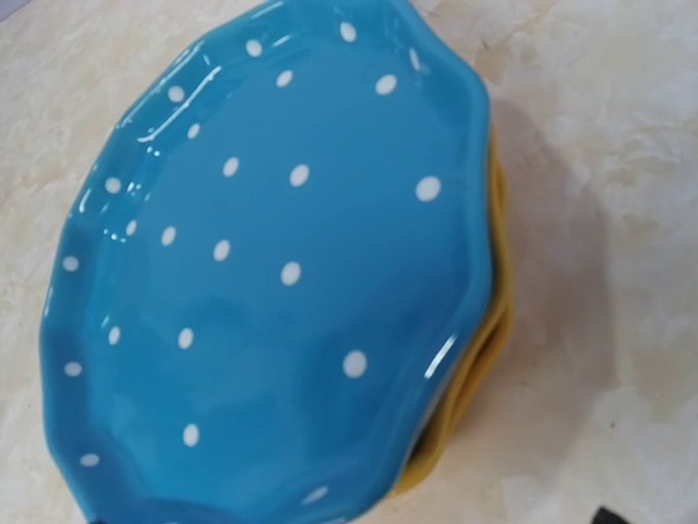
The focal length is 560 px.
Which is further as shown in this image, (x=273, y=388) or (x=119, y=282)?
(x=119, y=282)

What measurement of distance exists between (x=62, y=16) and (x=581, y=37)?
0.388 m

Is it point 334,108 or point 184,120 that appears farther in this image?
point 184,120

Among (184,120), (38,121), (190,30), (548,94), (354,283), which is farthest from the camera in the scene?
(38,121)

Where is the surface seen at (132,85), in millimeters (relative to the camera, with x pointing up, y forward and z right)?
(108, 318, -128)

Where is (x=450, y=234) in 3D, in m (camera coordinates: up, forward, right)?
(0.007, 0.137, 0.027)

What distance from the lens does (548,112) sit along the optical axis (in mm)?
200

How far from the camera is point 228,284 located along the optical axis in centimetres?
17.9

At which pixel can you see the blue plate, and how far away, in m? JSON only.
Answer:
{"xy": [262, 284], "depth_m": 0.171}

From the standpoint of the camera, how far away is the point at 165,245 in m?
0.207

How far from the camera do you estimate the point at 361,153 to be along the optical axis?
0.537 feet

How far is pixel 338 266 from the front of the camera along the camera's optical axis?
0.510 feet

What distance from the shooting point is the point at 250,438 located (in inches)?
6.09

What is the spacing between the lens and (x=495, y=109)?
8.26 inches

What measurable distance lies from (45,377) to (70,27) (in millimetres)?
302

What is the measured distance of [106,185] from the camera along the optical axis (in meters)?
0.232

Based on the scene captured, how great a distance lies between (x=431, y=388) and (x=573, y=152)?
117 millimetres

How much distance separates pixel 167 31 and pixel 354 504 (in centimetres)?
30.2

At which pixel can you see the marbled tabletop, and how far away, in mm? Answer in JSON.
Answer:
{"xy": [611, 219], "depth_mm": 179}
